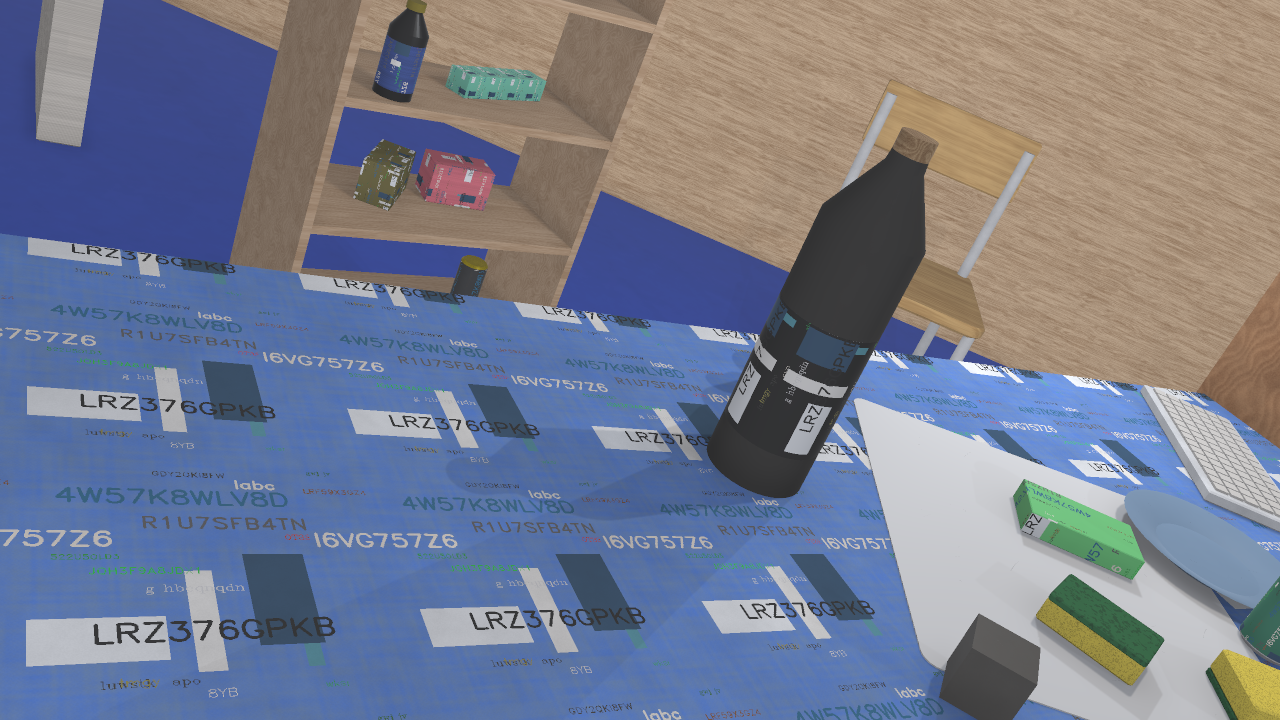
Checking: how far is the cube at (990, 672) from my camera right now? Reply in plain English.
Answer:
Looks like 0.751 metres.
Pick the farther one: the box at (1077, 529) or the sponge at (1100, 629). Reply in plain English.
Answer:
The box.
How far away from the viewer does the plate at (1204, 546) sit? Reply in plain English.
Answer:
Looks like 1.161 metres.
Tell me the distance from the viewpoint to the surface at (908, 205). Reply in plain English.
Answer:
About 0.828 metres from the camera.
What distance separates the surface at (1253, 476) from the camera? Reply in plain English.
Answer:
The surface at (1253, 476) sits about 1.378 metres away.
